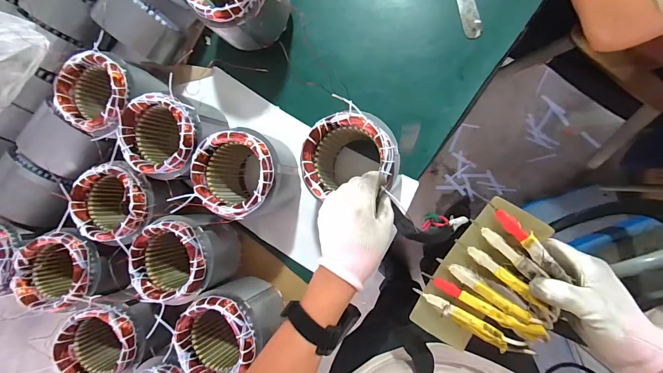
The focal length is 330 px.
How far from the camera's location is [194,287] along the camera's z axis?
0.575m

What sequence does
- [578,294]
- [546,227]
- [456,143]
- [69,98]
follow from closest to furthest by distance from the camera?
[578,294] < [546,227] < [69,98] < [456,143]

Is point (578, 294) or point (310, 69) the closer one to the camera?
point (578, 294)

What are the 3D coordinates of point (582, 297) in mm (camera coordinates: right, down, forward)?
(237, 105, 313)

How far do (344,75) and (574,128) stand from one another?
1140mm

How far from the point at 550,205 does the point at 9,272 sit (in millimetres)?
1545

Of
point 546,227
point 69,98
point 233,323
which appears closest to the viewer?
point 546,227

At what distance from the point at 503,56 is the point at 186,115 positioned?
0.574 meters

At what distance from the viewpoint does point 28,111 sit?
27.47 inches

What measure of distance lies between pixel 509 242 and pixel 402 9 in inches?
20.22

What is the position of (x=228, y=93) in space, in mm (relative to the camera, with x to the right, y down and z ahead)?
(-221, -201, 712)

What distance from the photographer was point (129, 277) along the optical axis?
57.4 centimetres

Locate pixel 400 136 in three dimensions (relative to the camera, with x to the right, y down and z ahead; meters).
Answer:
(0.137, -0.098, 0.653)

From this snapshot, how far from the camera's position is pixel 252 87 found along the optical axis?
0.706 meters

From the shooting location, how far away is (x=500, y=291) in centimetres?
37.4

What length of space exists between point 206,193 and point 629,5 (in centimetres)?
70.1

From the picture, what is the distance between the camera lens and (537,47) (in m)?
0.933

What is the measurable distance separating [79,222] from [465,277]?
65.4 cm

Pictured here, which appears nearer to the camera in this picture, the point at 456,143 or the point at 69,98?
the point at 69,98

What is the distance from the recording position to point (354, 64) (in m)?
0.685

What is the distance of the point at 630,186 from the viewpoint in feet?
3.679

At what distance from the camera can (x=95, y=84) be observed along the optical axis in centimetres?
66.5

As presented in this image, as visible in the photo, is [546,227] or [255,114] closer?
[546,227]
